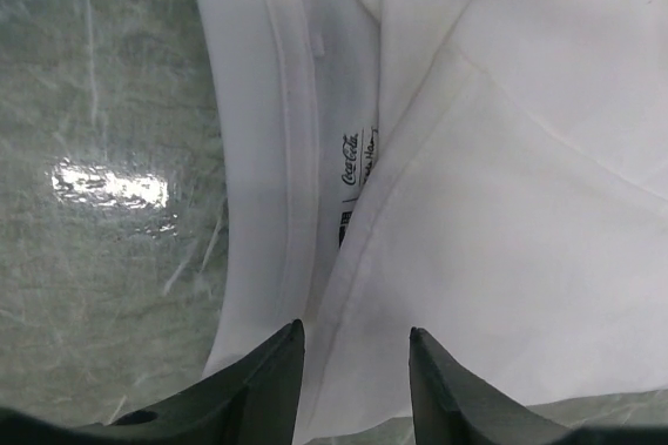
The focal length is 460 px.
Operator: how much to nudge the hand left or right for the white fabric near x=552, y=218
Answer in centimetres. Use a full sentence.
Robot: To line the gripper up with the white fabric near x=552, y=218, it needs to move 7.5 cm right.
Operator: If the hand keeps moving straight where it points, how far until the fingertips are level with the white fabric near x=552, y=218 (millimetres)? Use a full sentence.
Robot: In the pointing direction, the distance still to close between the jaws and the white fabric near x=552, y=218 is 53 mm.
